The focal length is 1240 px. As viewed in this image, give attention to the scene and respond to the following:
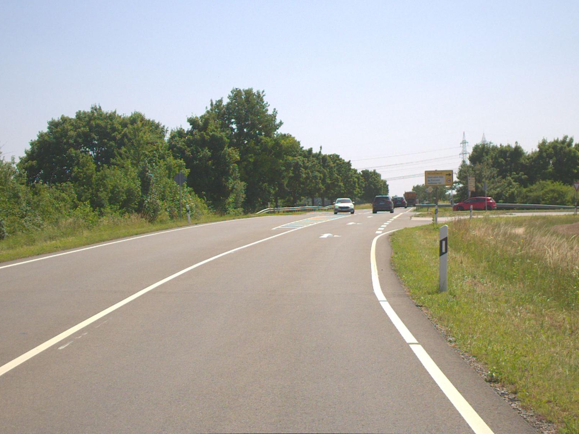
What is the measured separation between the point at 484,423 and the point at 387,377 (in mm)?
2261

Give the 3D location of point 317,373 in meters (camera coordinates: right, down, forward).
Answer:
(0.24, 1.34, 10.70)

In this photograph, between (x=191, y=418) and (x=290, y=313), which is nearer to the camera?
(x=191, y=418)

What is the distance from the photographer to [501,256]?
88.1 feet

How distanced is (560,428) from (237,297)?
10426mm

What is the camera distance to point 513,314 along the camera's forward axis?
15984 mm

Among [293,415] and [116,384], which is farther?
[116,384]

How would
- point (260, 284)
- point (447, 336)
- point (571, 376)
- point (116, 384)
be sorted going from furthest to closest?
1. point (260, 284)
2. point (447, 336)
3. point (571, 376)
4. point (116, 384)

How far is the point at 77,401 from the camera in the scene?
9.17m

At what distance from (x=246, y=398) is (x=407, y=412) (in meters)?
1.31

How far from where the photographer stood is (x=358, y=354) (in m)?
12.0

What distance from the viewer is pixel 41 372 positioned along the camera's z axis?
10562 mm

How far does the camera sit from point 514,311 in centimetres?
1637

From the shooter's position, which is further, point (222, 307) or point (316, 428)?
point (222, 307)

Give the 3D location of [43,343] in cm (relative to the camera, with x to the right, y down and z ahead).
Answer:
(-249, 127, 1256)

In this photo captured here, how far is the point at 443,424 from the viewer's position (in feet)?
27.2

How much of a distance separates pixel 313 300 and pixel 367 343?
5.03 meters

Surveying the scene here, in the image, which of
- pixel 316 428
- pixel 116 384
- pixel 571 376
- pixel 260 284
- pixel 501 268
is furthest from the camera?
pixel 501 268

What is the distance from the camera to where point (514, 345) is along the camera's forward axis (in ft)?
42.1

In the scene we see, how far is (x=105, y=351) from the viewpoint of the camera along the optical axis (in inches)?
470

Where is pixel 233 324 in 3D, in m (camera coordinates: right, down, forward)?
(-0.66, 1.26, 14.68)

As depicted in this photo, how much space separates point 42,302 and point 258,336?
4952 mm

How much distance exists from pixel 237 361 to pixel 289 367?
662 mm
